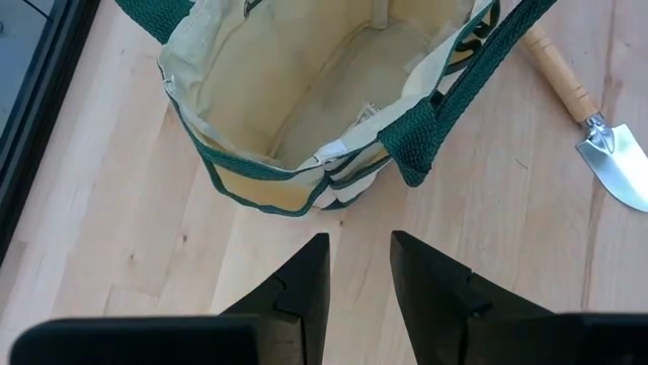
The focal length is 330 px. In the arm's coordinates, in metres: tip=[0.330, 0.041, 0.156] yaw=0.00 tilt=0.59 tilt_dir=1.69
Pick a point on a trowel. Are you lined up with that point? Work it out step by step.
Trowel: at (597, 132)
Going straight down, the gripper lands at: (356, 255)
Offset right in the image: about 0.194 m
Offset up in the image: about 0.093 m
Image right, in the arm's axes = (cos(yaw), sin(yaw)) = (cos(0.00), sin(0.00)) = (1.000, 0.000)
Image up, in the arm's axes = (-sin(yaw), cos(yaw)) = (0.000, 1.000)
Move = offset right * image right + offset up * image up = 0.194 * (1.000, 0.000) + 0.093 * (0.000, 1.000) = (0.194, 0.093) m
New position = tip + move = (0.330, 0.041) + (0.194, 0.093) = (0.524, 0.134) m
Distance to move = sqrt(0.194^2 + 0.093^2) = 0.215 m
Lined up (within 0.02 m)? 0.215 >= 0.02, so no
